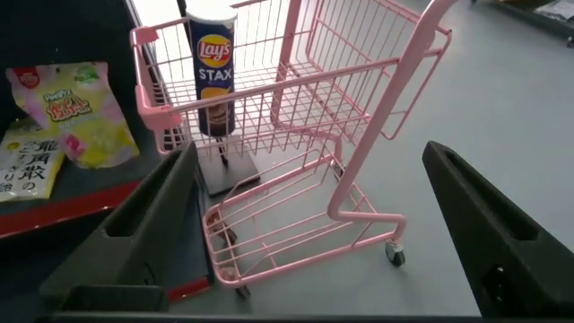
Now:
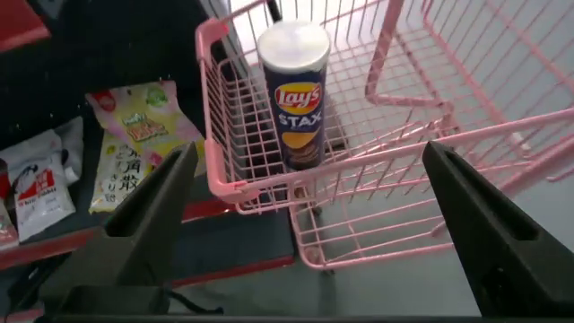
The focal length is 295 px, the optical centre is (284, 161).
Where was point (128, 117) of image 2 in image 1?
[51, 93]
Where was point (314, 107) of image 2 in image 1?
[225, 61]
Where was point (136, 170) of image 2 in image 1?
[43, 162]
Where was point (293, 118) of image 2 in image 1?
[210, 71]
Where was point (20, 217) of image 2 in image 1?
out of view
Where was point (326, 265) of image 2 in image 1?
[242, 279]
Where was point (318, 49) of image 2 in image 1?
[229, 14]
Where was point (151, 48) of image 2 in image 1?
[79, 54]
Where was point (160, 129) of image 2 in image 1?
[84, 107]
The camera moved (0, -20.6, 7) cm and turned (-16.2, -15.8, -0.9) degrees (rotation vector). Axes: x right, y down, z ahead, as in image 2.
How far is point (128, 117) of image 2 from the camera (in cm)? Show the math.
Match in image 1: (51, 93)
Lens distortion: small
With the camera's turn undone = (51, 93) rotated by (16.2, 15.8, 0.9) degrees = (148, 13)
Shift in y = 13 - 117 = -104 px
Pixels from centre = 13 - 161 = -148 px
Depth = (focal length · move down - pixels from centre · move ahead) / shift = (295 · (-20.6) - (-148) · 7) / (-104) = (-6077 - (-1036)) / (-104) = -5041 / (-104) = 48.5 cm
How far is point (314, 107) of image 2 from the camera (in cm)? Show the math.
Match in image 1: (225, 61)
Lens distortion: small
With the camera's turn undone = (225, 61) rotated by (16.2, 15.8, 0.9) degrees = (308, -43)
Shift in y = -43 - 107 = -150 px
Pixels from centre = -43 - 161 = -204 px
Depth = (focal length · move down - pixels from centre · move ahead) / shift = (295 · (-20.6) - (-204) · 7) / (-150) = (-6077 - (-1428)) / (-150) = -4649 / (-150) = 31.0 cm
